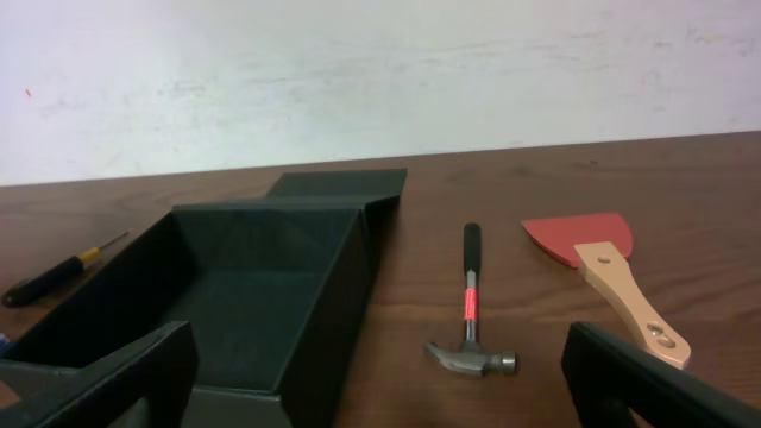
1. How far should I advance the hand so its fingertips are level with the cream handle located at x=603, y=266?
a. 31.6 cm b. 20.4 cm
b
2. How far should I advance the hand so its fingertips are level with the hammer?
a. 5.6 cm b. 13.0 cm c. 8.5 cm d. 3.7 cm
b
3. In the gripper frame, what is the left/right and up/down move toward the hammer?
a. 6.5 cm left, then 13.5 cm down b. 6.5 cm left, then 13.5 cm up c. 6.5 cm right, then 13.5 cm down d. 6.5 cm right, then 13.5 cm up
c
4. Tell me if the cream handle is further right than the fingers.
a. No b. Yes
b
